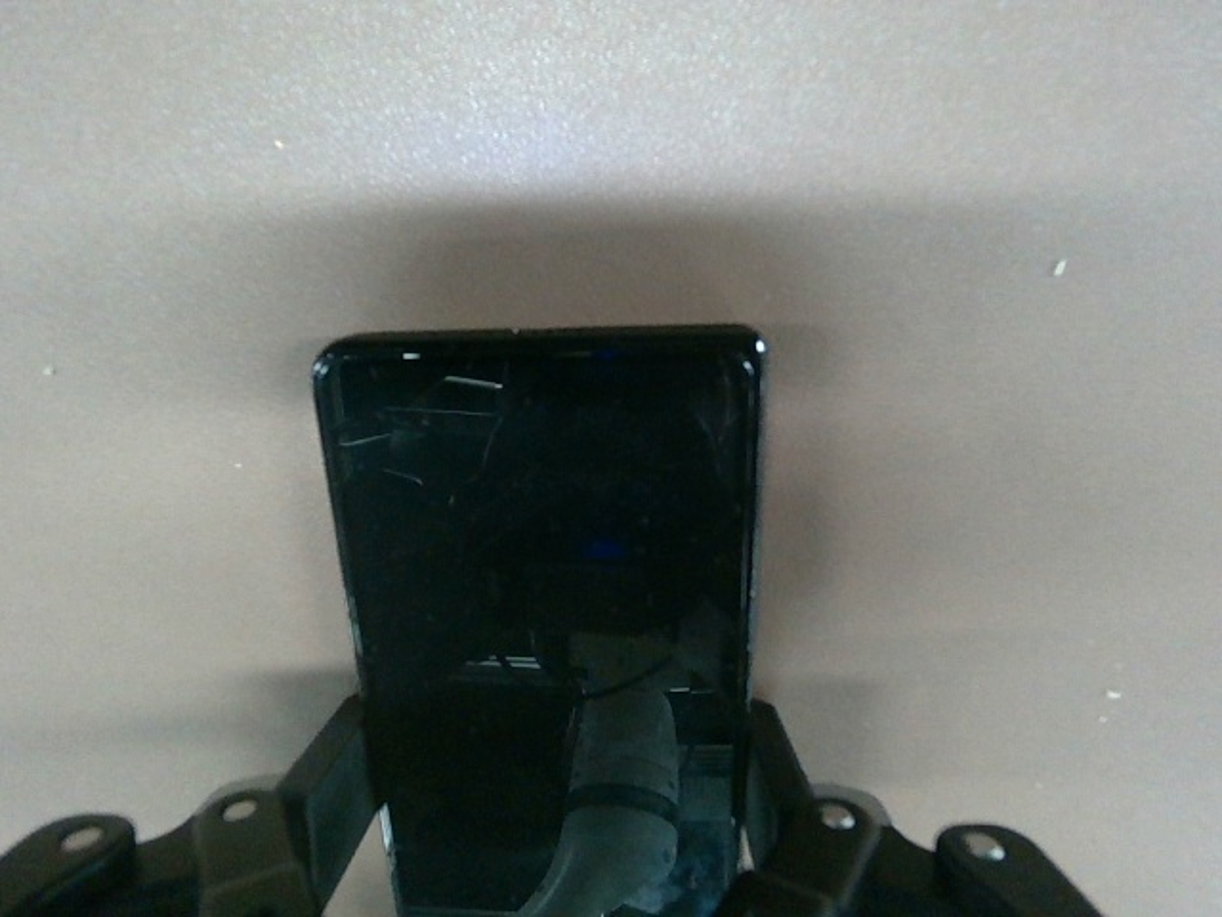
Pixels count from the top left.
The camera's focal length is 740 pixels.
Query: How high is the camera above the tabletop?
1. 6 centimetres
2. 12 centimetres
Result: 2
